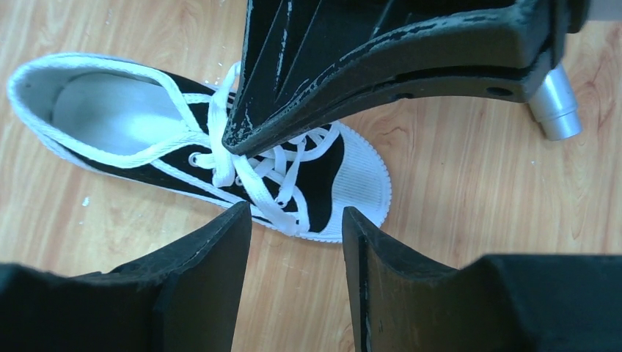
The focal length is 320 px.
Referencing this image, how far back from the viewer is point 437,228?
272mm

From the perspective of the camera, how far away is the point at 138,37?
247mm

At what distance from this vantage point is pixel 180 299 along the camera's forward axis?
67 millimetres

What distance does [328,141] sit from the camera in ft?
0.719

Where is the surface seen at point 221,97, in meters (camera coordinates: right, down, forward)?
(-0.048, -0.042, 0.173)

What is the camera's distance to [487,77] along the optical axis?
0.295 feet

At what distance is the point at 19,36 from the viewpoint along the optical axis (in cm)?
23.6

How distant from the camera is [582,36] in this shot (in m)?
0.304

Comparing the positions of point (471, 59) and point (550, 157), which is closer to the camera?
point (471, 59)

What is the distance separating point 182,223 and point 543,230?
317mm

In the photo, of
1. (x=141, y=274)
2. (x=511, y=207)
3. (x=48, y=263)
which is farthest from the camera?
(x=511, y=207)

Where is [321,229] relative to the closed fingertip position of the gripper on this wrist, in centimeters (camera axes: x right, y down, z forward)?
(1.5, 2.1, 6.9)

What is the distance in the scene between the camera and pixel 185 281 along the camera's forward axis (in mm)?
71

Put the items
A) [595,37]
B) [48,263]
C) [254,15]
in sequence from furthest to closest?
[595,37], [48,263], [254,15]

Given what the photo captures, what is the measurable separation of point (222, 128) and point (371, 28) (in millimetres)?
100

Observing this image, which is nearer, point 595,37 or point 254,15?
point 254,15

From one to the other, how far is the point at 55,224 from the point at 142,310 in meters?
0.240

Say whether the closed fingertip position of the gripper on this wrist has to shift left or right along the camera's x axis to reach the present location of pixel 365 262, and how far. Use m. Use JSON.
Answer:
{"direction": "right", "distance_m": 0.022}

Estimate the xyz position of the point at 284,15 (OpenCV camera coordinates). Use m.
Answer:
(-0.009, -0.059, 0.117)

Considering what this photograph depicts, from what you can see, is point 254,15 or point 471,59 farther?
point 254,15

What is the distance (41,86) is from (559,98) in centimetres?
37.1

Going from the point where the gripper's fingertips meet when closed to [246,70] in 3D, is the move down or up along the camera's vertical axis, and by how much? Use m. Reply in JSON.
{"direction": "up", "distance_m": 0.062}

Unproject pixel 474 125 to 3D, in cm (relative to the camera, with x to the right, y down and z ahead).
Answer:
(15.1, -4.4, 28.3)

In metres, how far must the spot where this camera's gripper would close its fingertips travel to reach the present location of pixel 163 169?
0.077

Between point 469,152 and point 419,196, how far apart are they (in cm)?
6.2

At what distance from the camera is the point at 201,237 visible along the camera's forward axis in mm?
105

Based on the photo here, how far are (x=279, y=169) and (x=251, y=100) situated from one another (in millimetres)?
74
